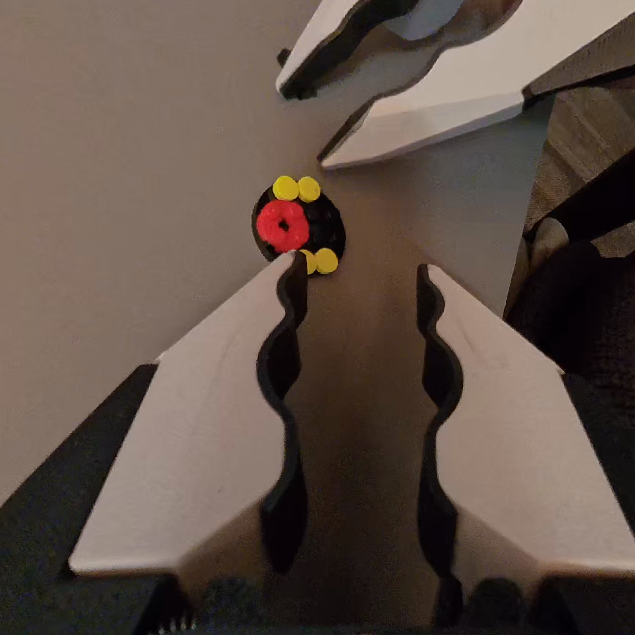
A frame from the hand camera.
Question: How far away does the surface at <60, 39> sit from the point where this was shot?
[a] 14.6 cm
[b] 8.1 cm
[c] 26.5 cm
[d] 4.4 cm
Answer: [a] 14.6 cm

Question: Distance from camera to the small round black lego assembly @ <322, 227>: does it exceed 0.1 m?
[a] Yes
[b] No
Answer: [a] Yes

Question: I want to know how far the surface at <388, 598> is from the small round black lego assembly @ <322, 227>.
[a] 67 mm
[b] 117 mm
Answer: [b] 117 mm

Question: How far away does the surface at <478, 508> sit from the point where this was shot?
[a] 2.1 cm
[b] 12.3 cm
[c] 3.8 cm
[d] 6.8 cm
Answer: [d] 6.8 cm

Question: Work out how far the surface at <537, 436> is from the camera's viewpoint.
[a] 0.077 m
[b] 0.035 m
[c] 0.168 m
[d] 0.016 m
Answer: [a] 0.077 m

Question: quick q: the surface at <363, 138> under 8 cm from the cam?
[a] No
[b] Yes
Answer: [a] No

